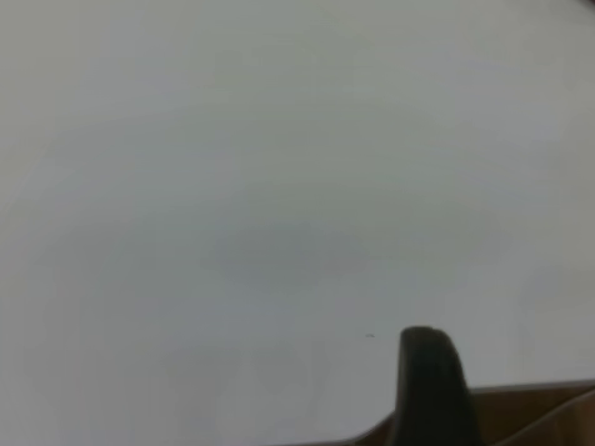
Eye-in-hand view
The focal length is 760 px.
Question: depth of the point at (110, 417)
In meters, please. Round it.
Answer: 0.45 meters

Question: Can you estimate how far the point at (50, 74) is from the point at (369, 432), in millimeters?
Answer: 325 millimeters

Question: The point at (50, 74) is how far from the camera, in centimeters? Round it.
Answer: 54 centimeters

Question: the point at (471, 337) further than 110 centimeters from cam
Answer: No

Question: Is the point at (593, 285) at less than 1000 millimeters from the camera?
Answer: Yes

